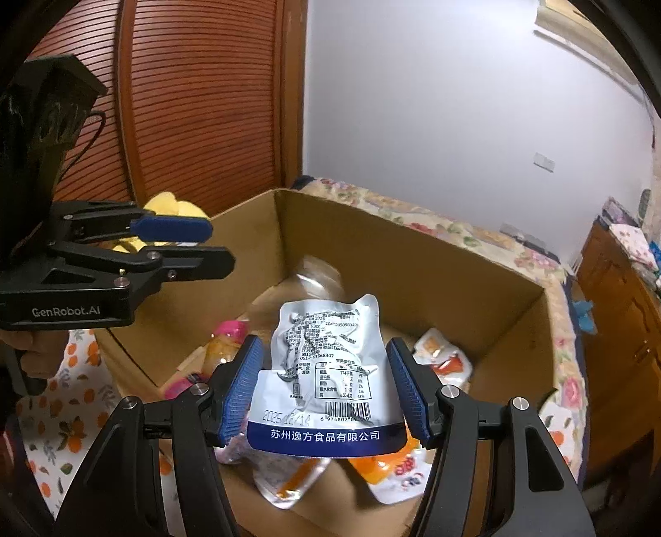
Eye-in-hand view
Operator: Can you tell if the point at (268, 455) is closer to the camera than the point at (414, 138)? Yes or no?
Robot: Yes.
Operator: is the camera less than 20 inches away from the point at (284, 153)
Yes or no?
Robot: No.
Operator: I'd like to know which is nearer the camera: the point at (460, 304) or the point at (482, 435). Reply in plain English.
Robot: The nearer one is the point at (482, 435).
